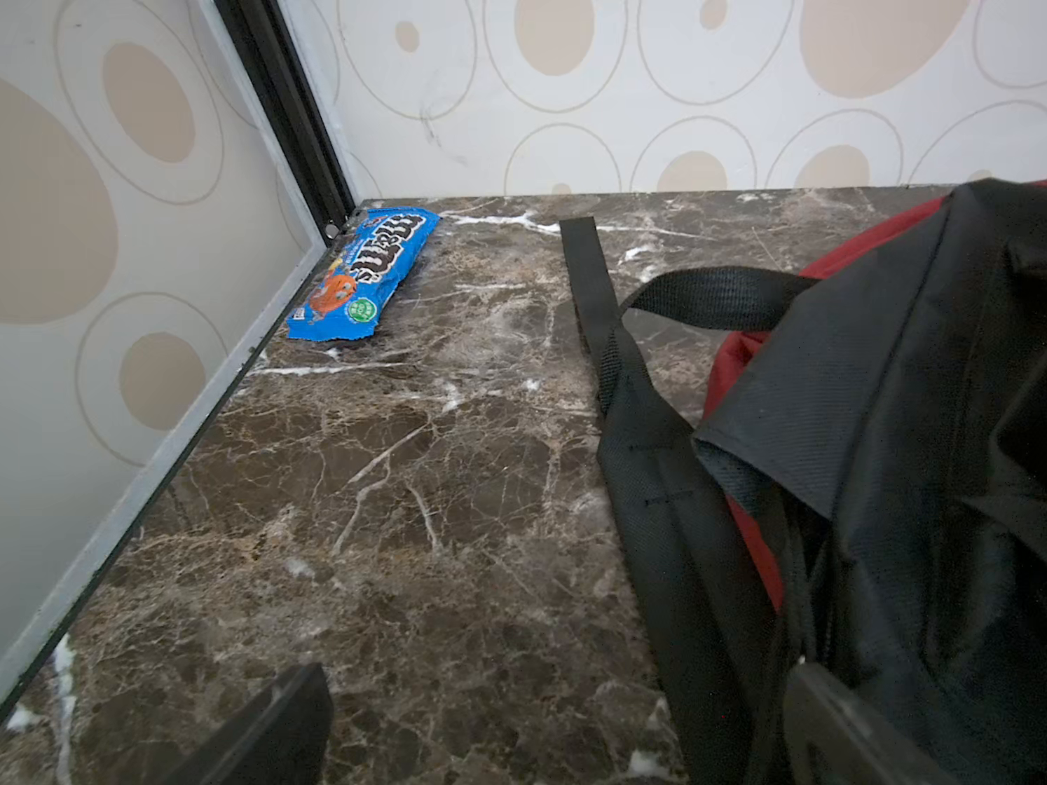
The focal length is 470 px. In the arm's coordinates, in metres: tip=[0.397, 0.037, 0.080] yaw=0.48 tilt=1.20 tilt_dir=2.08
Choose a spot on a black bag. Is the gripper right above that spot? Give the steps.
Black bag: at (887, 436)
Going straight down, the gripper lands at: (572, 752)
Offset right in the image ~ 0.099 m
Offset up in the image ~ 0.063 m
Image right, in the arm's axes = (cos(yaw), sin(yaw)) = (cos(0.48), sin(0.48)) = (0.887, 0.462)
Image up, in the arm's axes = (-sin(yaw), cos(yaw)) = (-0.462, 0.887)
Move = offset right * image right + offset up * image up = 0.099 * (0.887, 0.462) + 0.063 * (-0.462, 0.887) = (0.059, 0.102) m
New position = tip + move = (0.397, 0.037) + (0.059, 0.102) = (0.456, 0.139) m
Distance to move = sqrt(0.059**2 + 0.102**2) = 0.118 m
Lined up (within 0.02 m)? 0.118 >= 0.02, so no
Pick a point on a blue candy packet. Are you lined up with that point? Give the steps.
Blue candy packet: at (340, 310)
Going straight down, the gripper lands at: (572, 752)
Offset right in the image ~ -0.132 m
Offset up in the image ~ 0.210 m
Image right, in the arm's axes = (cos(yaw), sin(yaw)) = (cos(0.48), sin(0.48)) = (0.887, 0.462)
Image up, in the arm's axes = (-sin(yaw), cos(yaw)) = (-0.462, 0.887)
Move = offset right * image right + offset up * image up = -0.132 * (0.887, 0.462) + 0.210 * (-0.462, 0.887) = (-0.214, 0.125) m
New position = tip + move = (0.397, 0.037) + (-0.214, 0.125) = (0.183, 0.162) m
Distance to move = sqrt((-0.214)**2 + 0.125**2) = 0.248 m
Lined up (within 0.02 m)? 0.248 >= 0.02, so no
